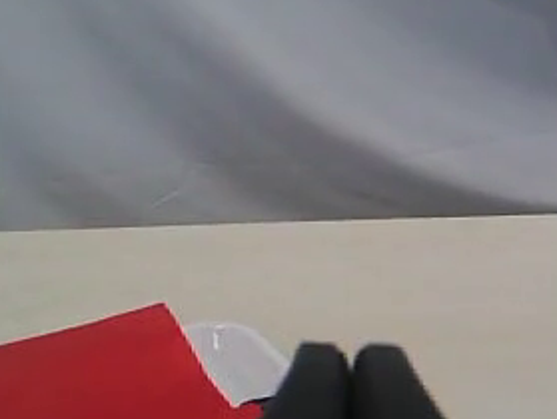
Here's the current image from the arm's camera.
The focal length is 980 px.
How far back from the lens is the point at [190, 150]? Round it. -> 79 cm
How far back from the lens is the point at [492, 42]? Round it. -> 74 cm
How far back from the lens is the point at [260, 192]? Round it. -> 80 cm
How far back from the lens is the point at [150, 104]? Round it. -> 77 cm
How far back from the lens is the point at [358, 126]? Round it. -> 77 cm
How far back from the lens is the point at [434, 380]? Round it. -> 52 cm
